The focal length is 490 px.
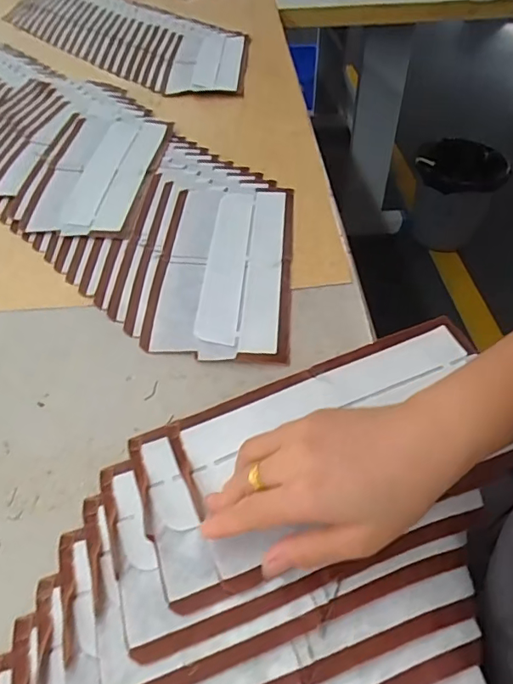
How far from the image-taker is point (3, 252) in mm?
502

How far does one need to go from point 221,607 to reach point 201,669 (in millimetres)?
31

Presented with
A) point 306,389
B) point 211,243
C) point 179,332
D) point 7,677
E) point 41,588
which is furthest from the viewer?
point 211,243

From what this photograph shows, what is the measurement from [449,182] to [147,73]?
2.990 feet

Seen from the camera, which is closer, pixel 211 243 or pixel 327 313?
pixel 327 313

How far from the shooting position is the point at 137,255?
0.486m

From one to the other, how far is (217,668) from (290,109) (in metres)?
0.637

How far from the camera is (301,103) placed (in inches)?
26.19

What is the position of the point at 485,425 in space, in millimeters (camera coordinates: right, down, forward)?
(120, 44, 259)

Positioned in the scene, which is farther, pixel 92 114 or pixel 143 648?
pixel 92 114

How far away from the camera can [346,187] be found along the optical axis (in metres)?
1.517

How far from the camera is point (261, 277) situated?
455mm

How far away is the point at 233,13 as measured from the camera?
3.118 feet

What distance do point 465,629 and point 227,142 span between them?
564 mm

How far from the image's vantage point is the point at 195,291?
44.9 centimetres

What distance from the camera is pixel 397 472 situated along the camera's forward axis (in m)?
0.242

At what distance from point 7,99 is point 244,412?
2.050 feet

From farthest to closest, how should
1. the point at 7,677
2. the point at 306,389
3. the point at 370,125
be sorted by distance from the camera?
1. the point at 370,125
2. the point at 306,389
3. the point at 7,677

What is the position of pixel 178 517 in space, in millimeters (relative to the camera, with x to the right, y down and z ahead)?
(-49, 111, 314)

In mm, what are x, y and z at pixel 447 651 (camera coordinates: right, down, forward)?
(100, 162, 259)

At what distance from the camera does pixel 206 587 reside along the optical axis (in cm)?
28.3

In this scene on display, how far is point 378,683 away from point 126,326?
0.313 meters

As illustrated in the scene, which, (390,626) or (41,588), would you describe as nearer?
(390,626)
